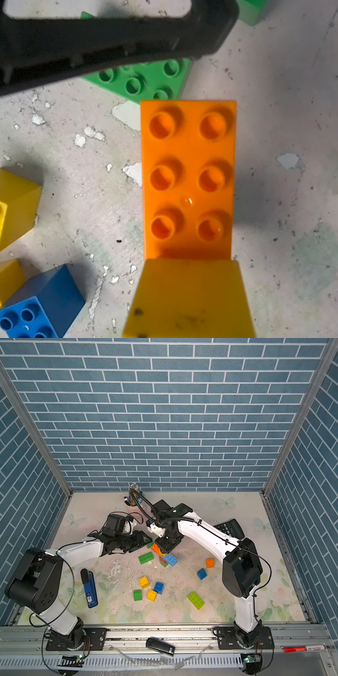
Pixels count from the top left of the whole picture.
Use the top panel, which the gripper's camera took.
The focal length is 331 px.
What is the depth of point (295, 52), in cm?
19.1
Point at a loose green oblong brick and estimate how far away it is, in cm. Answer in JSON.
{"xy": [142, 81], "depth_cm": 18.3}
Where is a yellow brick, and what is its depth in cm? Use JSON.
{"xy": [188, 328], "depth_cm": 7.8}
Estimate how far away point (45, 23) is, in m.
0.069
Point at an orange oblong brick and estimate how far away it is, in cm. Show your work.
Pixel: (188, 174)
Endpoints: (142, 180), (234, 180)
Span in the image = 234 − 142 = 92 px
Physical span ≈ 3.0 cm
Depth = focal length × physical span ÷ span in the image = 331 × 3.0 ÷ 92 = 10.8 cm
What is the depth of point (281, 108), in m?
0.199
